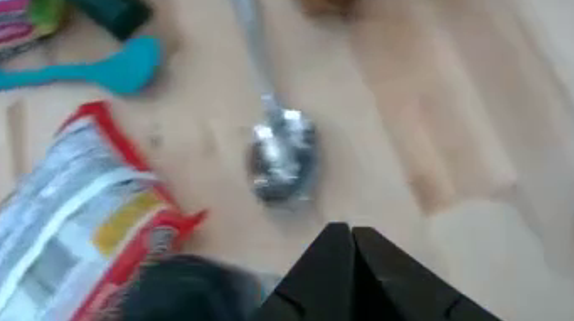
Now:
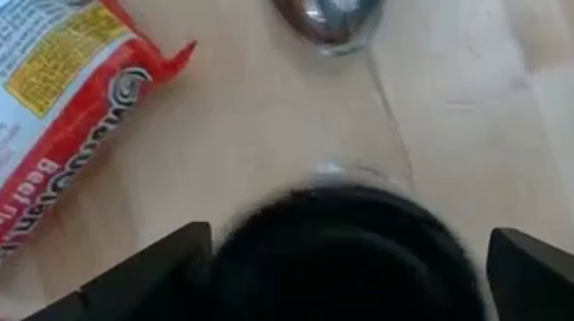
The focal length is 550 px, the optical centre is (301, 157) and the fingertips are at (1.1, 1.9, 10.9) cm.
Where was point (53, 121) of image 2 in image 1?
[114, 260]
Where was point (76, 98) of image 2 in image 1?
[129, 245]
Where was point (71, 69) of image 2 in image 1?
[127, 228]
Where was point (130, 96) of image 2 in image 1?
[163, 243]
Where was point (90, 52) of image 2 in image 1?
[138, 218]
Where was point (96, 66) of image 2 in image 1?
[141, 226]
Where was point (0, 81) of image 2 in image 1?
[88, 238]
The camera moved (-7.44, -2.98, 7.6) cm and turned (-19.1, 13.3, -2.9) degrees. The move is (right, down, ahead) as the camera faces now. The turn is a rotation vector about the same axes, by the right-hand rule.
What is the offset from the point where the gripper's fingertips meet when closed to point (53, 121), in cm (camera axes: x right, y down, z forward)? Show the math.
Same point in image 1: (114, 260)
Lens distortion: small
Corrected for the turn = (114, 260) rotated by (19.1, -13.3, 2.9) degrees = (-44, 61)
Shift in x = -44 - 53 = -97 px
Pixels from centre = -44 - 301 = -345 px
Depth = (focal length * move right - pixels from centre * move ahead) / shift = (550 * (-7.44) - (-345) * 7.6) / (-97) = (-4092 - (-2622)) / (-97) = -1470 / (-97) = 15.2 cm
Right of the camera = (x - centre x) * depth / focal length = (53 - 301) * 15.2 / 550 = -6.9 cm
Down from the camera = (y - centre y) * depth / focal length = (121 - 157) * 15.2 / 550 = -1.0 cm
From the fingertips = (right, down, depth) - fingertips = (-6.9, -1.0, 15.2) - (1.1, 1.9, 10.9) = (-8.0, -2.9, 4.3) cm
If I closed now, would that point be between the fingertips? no
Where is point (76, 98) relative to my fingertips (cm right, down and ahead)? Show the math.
Same point in image 1: (129, 245)
Lens distortion: small
Corrected for the turn = (129, 245) rotated by (19.1, -13.3, 2.9) degrees = (-27, 45)
Shift in x = -27 - 76 = -103 px
Pixels from centre = -27 - 301 = -328 px
Depth = (focal length * move right - pixels from centre * move ahead) / shift = (550 * (-7.44) - (-328) * 7.6) / (-103) = (-4092 - (-2492.8)) / (-103) = -1599.2 / (-103) = 15.5 cm
Right of the camera = (x - centre x) * depth / focal length = (76 - 301) * 15.5 / 550 = -6.3 cm
Down from the camera = (y - centre y) * depth / focal length = (98 - 157) * 15.5 / 550 = -1.7 cm
From the fingertips = (right, down, depth) - fingertips = (-6.3, -1.7, 15.5) - (1.1, 1.9, 10.9) = (-7.4, -3.6, 4.6) cm
If I closed now, would that point be between the fingertips? no
